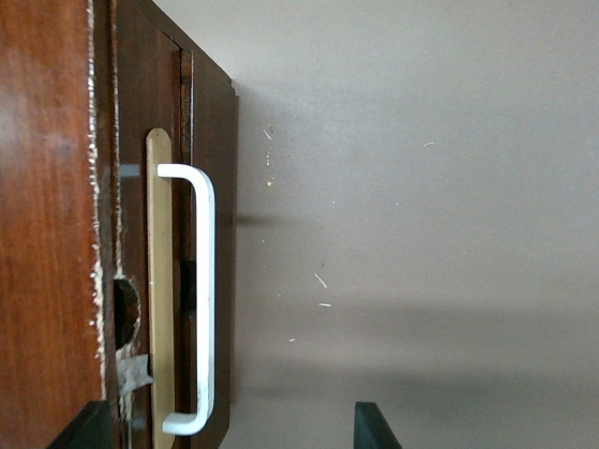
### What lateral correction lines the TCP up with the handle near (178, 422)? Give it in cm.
3.9 cm left

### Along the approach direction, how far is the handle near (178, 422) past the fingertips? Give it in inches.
3.2 in

